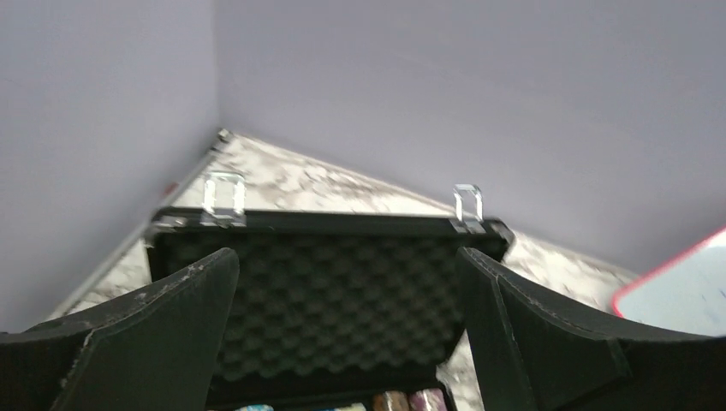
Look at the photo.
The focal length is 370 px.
Query: Say the depth of the point at [328, 65]. Tell me briefly.
Result: 58.1 cm, roughly.
Query: Say the depth of the point at [484, 116]. Tell me briefly.
Result: 57.4 cm, roughly.
Query: Say the depth of the point at [193, 313]. Tell me briefly.
Result: 10.8 cm, roughly.
Query: Say the depth of the point at [250, 105]. Tell me briefly.
Result: 66.6 cm, roughly.
Query: Say the depth of the point at [564, 187]. Tell me briefly.
Result: 61.9 cm, roughly.
Query: Say the depth of the point at [286, 222]. Tell me briefly.
Result: 27.9 cm, roughly.
Query: If I'm looking through this camera, how far away is the point at [648, 30]? Answer in a sentence.
Result: Its depth is about 45.1 cm.
